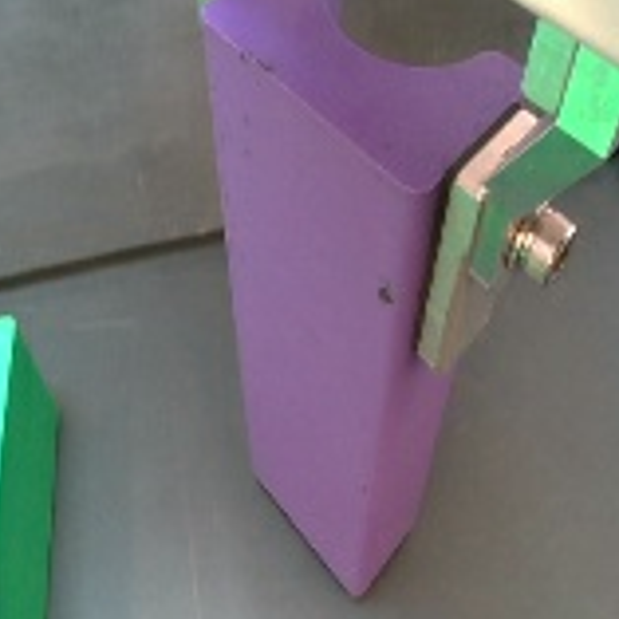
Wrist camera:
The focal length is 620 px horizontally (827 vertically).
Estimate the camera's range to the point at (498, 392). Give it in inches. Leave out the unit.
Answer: 10.6
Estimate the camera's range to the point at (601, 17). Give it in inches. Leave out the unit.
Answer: 2.6
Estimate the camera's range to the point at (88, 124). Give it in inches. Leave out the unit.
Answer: 11.5
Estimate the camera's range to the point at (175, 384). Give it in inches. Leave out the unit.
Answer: 10.8
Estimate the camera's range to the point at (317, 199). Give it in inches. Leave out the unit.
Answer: 5.2
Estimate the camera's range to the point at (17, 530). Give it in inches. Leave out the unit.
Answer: 8.2
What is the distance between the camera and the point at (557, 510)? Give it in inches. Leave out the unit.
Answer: 9.6
